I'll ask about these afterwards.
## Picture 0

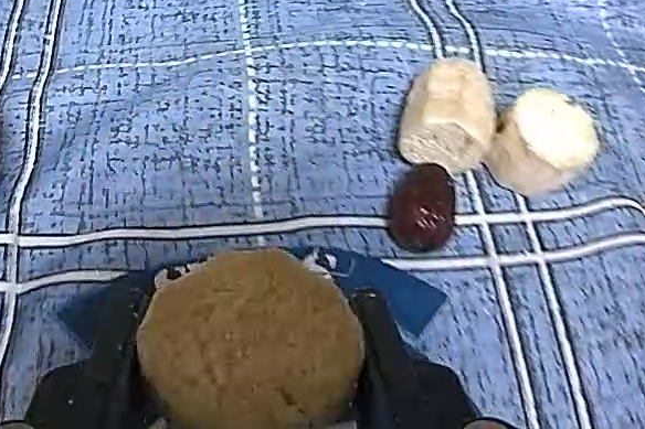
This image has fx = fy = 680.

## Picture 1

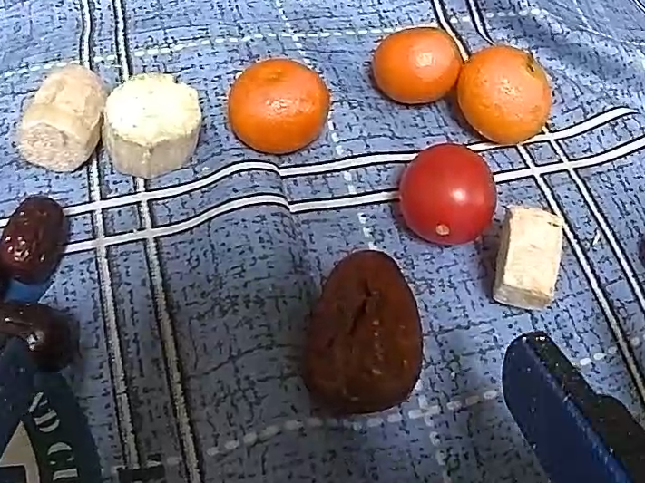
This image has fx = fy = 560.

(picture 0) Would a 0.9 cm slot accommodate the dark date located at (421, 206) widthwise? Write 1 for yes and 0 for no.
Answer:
0
